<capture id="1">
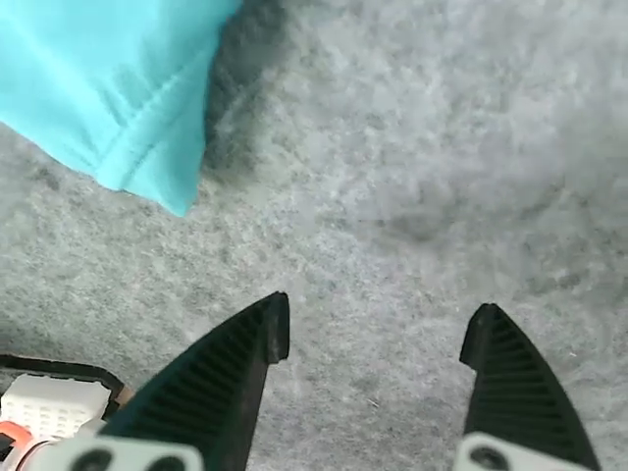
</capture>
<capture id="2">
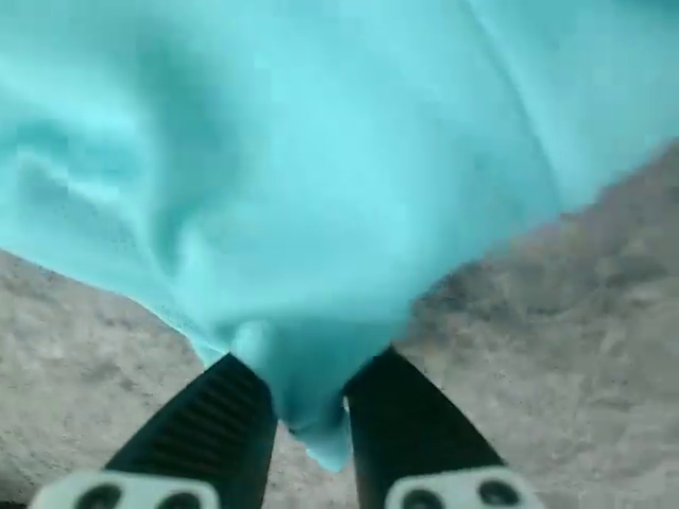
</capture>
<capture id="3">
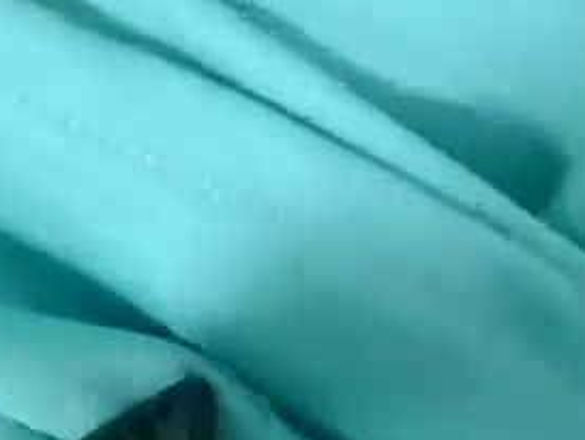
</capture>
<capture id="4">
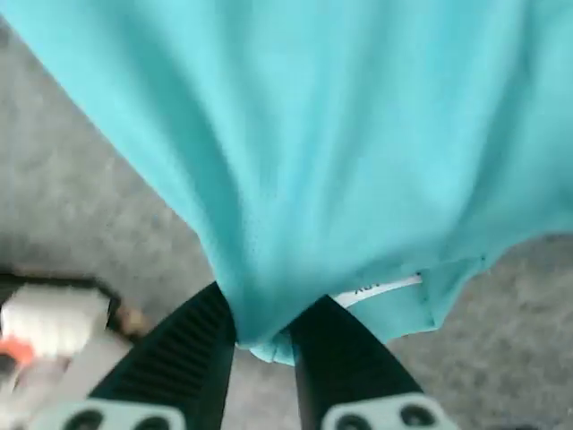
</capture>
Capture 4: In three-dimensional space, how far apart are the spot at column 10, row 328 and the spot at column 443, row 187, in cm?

22.6

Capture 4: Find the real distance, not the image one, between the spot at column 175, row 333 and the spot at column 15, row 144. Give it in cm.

11.5

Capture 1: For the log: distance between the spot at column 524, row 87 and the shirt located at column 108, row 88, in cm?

10.5

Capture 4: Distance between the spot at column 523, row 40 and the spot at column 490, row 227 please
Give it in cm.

5.2

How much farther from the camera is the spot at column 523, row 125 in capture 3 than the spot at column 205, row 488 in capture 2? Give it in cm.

3.5

